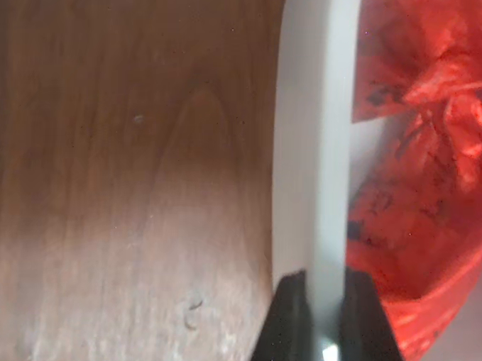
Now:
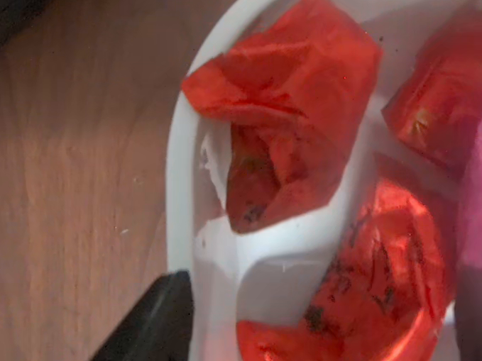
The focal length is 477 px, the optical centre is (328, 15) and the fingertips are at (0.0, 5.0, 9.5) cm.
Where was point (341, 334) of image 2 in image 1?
[391, 247]
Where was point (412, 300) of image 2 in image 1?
out of view
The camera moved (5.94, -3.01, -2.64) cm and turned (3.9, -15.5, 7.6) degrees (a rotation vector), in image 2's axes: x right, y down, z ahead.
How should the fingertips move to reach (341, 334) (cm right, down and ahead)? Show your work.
In image 1: (391, 247)
Lens distortion: small
Without the rotation = (391, 247) rotated by (-3.9, 15.5, -7.6) degrees = (574, 291)
Shift in x = 574 - 341 = 233 px
Pixels from centre = 574 - 328 = 246 px
Depth = (focal length · move right - pixels from centre · move ahead) / shift = (477 · 5.94 - 246 · (-2.64)) / 233 = (2833.38 - (-649.44)) / 233 = 3482.82 / 233 = 14.9 cm
Right of the camera ≈ 0.4 cm
Down from the camera ≈ 9.3 cm
From the fingertips = (right, down, depth) - fingertips = (0.4, 9.3, 14.9) - (0.0, 5.0, 9.5) = (0.4, 4.3, 5.4) cm
Would the fingertips close on that exact spot? no
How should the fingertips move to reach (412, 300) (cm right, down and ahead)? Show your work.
In image 1: out of view, so can't triangulate
Depth ≈ 14.2 cm
Right of the camera ≈ 2.5 cm
Down from the camera ≈ 8.0 cm
From the fingertips = (right, down, depth) - fingertips = (2.5, 8.0, 14.2) - (0.0, 5.0, 9.5) = (2.5, 3.0, 4.7) cm
Would the fingertips close on that exact spot? no
